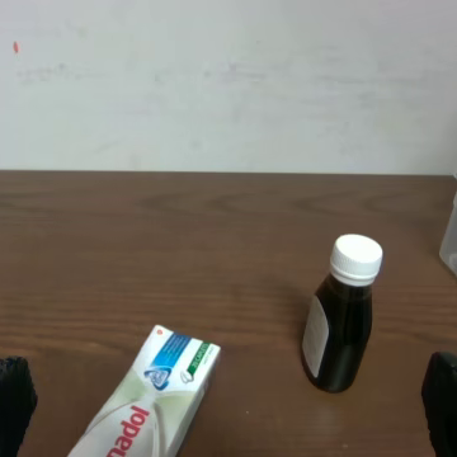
**What's the approach distance from the fingertips to the dark bottle located at (x=338, y=324)?
(A) 14.2 cm
(B) 27.6 cm**
(A) 14.2 cm

**How far to the side of the end effector does the toothpaste box located at (x=141, y=423) lie?
(A) 4.4 cm to the left
(B) 4.4 cm to the right**
(A) 4.4 cm to the left

**Find the left/right offset of the dark bottle located at (x=338, y=324) relative to the tips of the gripper.
(A) 7.7 cm to the left
(B) 7.7 cm to the right**
(B) 7.7 cm to the right

**What's the camera's distance to the toothpaste box located at (x=141, y=423)?
(A) 23.5 cm
(B) 33.2 cm**
(A) 23.5 cm

**in gripper frame, up/down to the toothpaste box located at (x=141, y=423)?
(A) 13.1 cm up
(B) 13.1 cm down**
(B) 13.1 cm down

